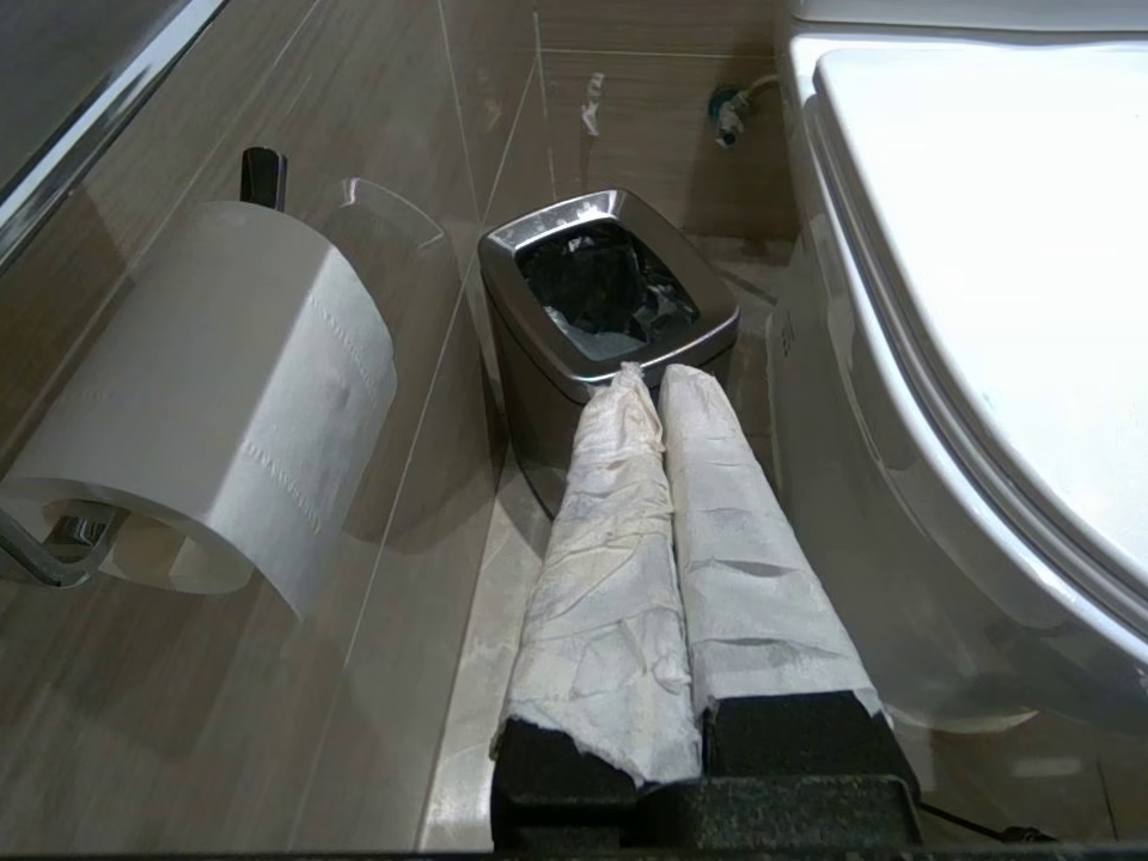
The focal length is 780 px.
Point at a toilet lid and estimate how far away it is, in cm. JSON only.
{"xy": [1092, 207], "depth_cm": 46.3}
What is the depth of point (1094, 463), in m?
0.360
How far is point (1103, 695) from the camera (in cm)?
37.9
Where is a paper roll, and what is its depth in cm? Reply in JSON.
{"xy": [211, 426], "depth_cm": 19.4}
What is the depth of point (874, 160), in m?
0.499
